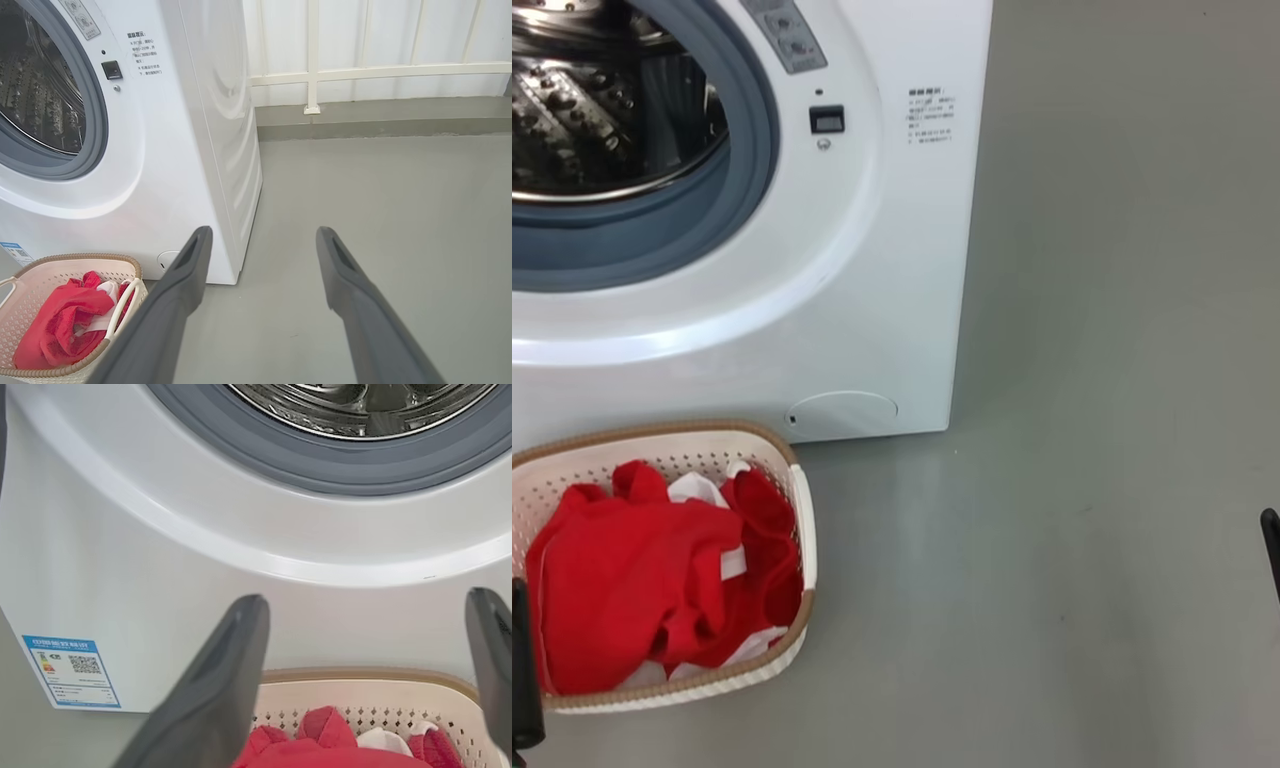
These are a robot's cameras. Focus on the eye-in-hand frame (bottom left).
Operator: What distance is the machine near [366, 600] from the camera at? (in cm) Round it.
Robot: 41
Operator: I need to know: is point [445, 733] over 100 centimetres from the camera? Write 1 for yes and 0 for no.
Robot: 0
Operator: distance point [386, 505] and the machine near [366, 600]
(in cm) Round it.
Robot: 8
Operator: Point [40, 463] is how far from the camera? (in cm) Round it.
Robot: 37
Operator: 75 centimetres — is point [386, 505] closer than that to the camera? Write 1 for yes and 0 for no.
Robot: 1
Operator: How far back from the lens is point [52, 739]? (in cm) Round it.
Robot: 57
